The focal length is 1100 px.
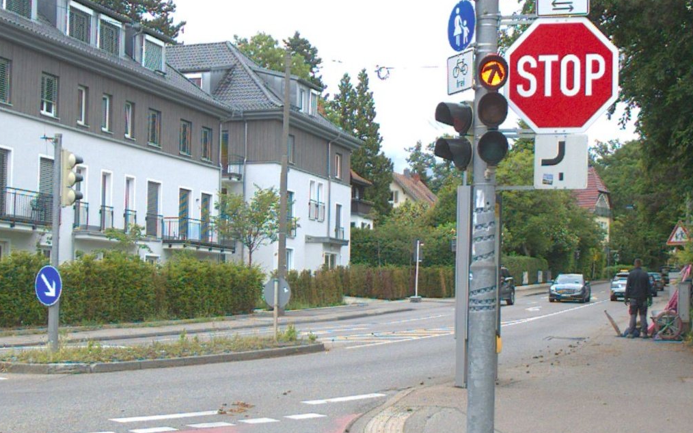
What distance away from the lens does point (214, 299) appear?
3767 cm

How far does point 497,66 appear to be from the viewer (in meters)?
8.93

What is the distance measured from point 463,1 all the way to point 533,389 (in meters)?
6.80

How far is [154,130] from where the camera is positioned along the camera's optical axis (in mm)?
48613

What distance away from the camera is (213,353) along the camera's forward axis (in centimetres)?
1904

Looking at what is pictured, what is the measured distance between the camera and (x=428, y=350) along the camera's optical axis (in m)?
22.9

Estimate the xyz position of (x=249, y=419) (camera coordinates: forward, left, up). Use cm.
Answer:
(1175, 104, -208)

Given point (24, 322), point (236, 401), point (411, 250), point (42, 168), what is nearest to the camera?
point (236, 401)

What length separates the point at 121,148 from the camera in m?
45.3

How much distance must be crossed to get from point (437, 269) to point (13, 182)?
101 feet

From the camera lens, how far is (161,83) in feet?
157

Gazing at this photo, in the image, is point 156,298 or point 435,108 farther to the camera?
point 156,298

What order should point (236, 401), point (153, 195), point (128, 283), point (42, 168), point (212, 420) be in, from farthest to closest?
point (153, 195) → point (42, 168) → point (128, 283) → point (236, 401) → point (212, 420)

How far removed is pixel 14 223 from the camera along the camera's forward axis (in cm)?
3685

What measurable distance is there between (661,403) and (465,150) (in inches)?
223

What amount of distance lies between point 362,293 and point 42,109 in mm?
22024

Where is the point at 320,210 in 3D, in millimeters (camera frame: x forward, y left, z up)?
(65618, 1582, 336)

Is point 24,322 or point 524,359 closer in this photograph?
point 524,359

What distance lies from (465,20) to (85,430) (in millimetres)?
5225

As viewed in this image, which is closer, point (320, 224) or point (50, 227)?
point (50, 227)

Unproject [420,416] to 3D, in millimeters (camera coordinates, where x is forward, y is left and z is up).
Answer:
(12247, -825, -2126)

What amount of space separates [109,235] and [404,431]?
94.2 feet

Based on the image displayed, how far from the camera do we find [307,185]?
63.2 meters
